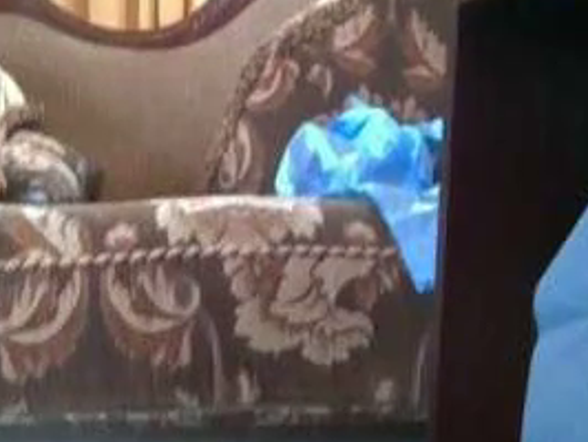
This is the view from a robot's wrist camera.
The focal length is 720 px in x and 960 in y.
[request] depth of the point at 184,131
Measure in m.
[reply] About 1.80 m.
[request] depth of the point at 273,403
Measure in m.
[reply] About 0.95 m.
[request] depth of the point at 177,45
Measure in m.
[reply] About 1.89 m.
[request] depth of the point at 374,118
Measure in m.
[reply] About 1.47 m.
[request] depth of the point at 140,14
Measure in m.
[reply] About 2.51 m.
